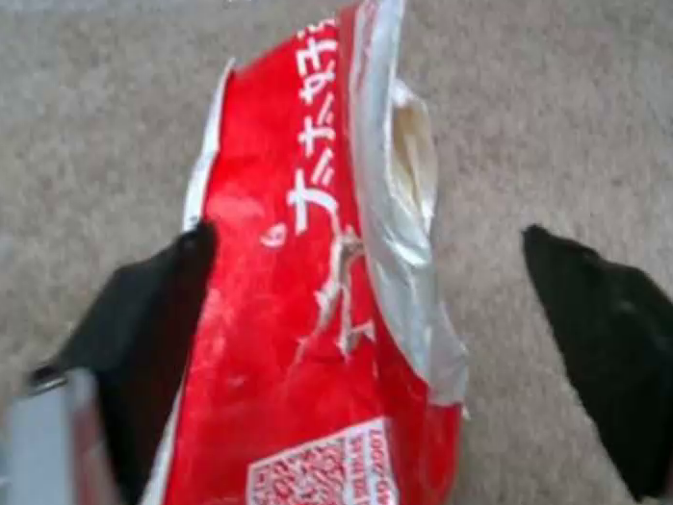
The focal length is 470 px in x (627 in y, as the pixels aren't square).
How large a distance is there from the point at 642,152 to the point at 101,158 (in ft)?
0.791

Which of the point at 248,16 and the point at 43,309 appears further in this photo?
the point at 248,16

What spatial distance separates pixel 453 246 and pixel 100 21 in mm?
204

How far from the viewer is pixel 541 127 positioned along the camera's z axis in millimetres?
217

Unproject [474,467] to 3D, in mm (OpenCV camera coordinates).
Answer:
(44, 51, 148)

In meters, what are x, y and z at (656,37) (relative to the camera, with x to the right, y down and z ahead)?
(0.172, -0.087, 0.251)

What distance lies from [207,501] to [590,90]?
220 millimetres

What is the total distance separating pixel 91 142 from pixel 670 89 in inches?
10.88

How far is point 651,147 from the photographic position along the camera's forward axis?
21.2 centimetres

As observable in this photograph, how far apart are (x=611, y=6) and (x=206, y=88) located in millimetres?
227

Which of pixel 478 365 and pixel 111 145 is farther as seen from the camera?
pixel 111 145

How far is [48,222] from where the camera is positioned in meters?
0.186

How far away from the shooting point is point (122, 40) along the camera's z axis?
24.1 cm

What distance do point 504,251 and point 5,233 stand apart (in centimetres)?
19.8

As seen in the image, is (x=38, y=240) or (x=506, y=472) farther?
(x=38, y=240)

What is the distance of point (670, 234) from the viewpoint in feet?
0.620

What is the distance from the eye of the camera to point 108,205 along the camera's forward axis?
19.1 centimetres

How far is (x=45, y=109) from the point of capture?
0.709 ft

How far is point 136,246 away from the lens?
182 millimetres

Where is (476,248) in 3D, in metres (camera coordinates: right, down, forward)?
(0.055, -0.001, 0.185)

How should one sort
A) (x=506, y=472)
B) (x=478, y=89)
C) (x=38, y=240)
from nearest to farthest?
(x=506, y=472) < (x=38, y=240) < (x=478, y=89)

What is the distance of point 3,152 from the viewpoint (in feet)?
0.669

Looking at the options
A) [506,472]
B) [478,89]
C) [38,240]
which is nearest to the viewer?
[506,472]
